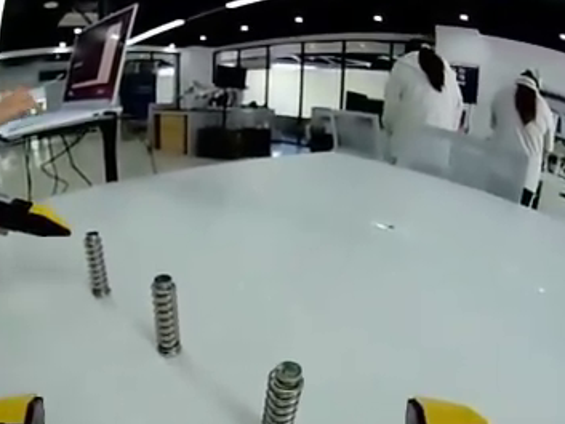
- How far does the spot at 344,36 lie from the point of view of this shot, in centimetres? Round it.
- Roughly 522 centimetres from the viewpoint.
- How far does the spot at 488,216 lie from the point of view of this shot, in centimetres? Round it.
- Roughly 68 centimetres from the viewpoint.
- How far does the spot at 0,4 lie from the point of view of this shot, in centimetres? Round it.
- Roughly 293 centimetres from the viewpoint.
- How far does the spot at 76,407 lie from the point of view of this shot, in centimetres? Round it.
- Roughly 15 centimetres from the viewpoint.
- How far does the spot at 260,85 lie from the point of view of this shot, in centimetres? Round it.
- Roughly 577 centimetres from the viewpoint.
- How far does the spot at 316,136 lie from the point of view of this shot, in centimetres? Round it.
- Roughly 495 centimetres from the viewpoint.
